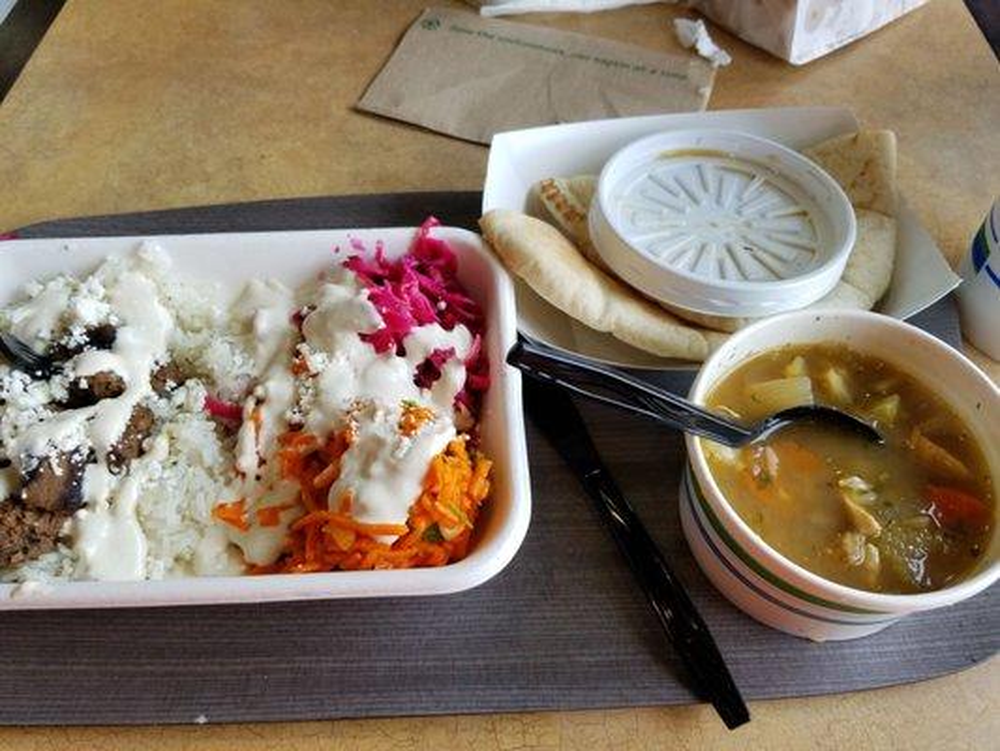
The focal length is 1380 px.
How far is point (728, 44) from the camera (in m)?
0.77
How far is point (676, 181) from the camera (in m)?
0.62
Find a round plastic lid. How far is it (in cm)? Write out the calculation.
Location: (721, 222)
Endpoints: (593, 203), (852, 245)
Apparent size = sqrt((852 - 593)^2 + (245 - 203)^2) = 262 px
Physical size ≈ 11.5 cm
Distance = focal length * physical size / apparent size = 1380 * 11.5 / 262 = 60.6 cm
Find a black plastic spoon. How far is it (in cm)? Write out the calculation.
Location: (665, 400)
Endpoints: (507, 359), (878, 442)
Apparent size = sqrt((878 - 507)^2 + (442 - 359)^2) = 380 px
Physical size ≈ 14.1 cm
Distance = focal length * physical size / apparent size = 1380 * 14.1 / 380 = 51.2 cm
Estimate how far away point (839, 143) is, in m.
0.64
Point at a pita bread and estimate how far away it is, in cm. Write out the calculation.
Location: (588, 288)
Endpoints: (481, 220), (702, 359)
Apparent size = sqrt((702 - 481)^2 + (359 - 220)^2) = 261 px
Physical size ≈ 10.9 cm
Distance = focal length * physical size / apparent size = 1380 * 10.9 / 261 = 57.6 cm
